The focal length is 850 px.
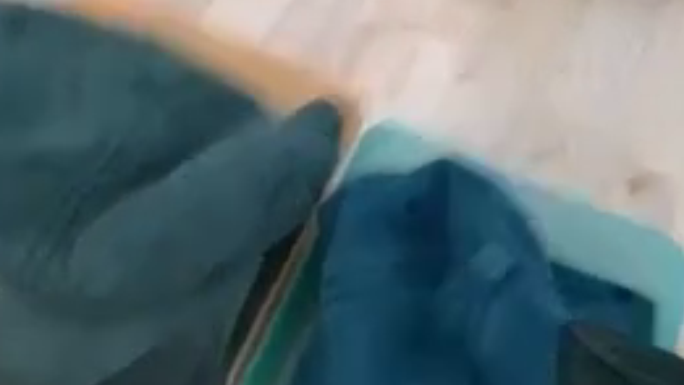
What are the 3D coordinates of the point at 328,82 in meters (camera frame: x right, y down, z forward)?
(-0.009, -0.069, 0.531)

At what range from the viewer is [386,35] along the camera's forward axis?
601mm

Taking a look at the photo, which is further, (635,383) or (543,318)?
(543,318)

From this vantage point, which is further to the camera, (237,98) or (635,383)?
(237,98)

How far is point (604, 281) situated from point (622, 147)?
16.2cm

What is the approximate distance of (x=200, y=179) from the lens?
1.330 ft

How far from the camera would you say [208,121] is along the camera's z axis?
0.405m

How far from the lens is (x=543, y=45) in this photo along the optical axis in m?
0.618

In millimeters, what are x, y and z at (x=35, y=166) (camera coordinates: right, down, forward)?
(-139, -12, 379)

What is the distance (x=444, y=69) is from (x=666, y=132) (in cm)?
15.8

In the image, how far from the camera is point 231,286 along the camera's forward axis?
1.353 ft

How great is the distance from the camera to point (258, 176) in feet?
1.371

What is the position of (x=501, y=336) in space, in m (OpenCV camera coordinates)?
(0.068, 0.062, 0.368)

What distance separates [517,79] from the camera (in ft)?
1.962

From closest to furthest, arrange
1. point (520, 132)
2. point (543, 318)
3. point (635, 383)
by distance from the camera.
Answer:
1. point (635, 383)
2. point (543, 318)
3. point (520, 132)

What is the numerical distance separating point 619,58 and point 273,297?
340mm

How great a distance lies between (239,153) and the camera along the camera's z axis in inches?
16.40

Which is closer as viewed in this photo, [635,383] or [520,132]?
[635,383]

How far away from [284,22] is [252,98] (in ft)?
0.605

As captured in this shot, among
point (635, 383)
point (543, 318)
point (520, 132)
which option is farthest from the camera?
point (520, 132)

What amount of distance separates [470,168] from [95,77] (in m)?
0.179

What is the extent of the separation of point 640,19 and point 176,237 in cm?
41.9

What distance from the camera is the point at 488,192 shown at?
1.310ft
